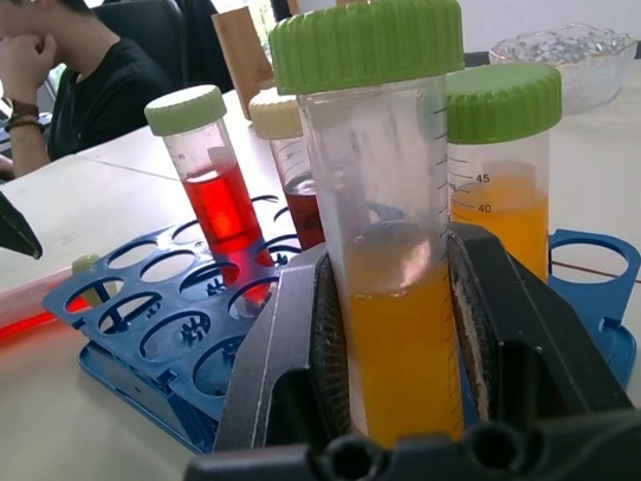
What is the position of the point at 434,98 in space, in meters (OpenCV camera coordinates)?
(0.019, -0.023, 0.075)

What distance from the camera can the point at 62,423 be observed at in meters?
0.207

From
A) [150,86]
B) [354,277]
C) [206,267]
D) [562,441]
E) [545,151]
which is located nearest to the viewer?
[562,441]

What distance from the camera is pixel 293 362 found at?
0.066 meters

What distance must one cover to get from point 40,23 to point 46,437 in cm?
89.5

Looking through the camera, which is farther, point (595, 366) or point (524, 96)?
point (524, 96)

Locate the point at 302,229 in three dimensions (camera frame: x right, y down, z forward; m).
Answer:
(-0.007, -0.004, 0.186)

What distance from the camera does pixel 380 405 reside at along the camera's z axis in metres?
0.100

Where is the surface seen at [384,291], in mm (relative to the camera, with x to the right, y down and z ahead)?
(12, 9, 86)

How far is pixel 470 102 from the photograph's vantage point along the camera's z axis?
10.2cm

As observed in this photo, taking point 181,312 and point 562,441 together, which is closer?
point 562,441

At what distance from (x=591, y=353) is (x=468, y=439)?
0.074 ft

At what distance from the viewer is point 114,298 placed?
207 millimetres

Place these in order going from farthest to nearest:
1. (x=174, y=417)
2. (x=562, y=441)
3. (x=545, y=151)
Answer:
1. (x=174, y=417)
2. (x=545, y=151)
3. (x=562, y=441)

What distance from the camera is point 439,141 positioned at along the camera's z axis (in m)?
0.081

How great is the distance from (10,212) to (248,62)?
0.478m

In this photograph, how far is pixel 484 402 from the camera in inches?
2.69

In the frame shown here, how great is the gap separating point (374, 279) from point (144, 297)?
154 mm

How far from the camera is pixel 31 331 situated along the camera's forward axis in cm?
27.0

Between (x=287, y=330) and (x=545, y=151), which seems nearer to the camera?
(x=287, y=330)

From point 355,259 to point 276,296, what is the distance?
0.016 meters

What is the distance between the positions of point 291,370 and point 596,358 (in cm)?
4.3

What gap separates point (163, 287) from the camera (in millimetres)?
205
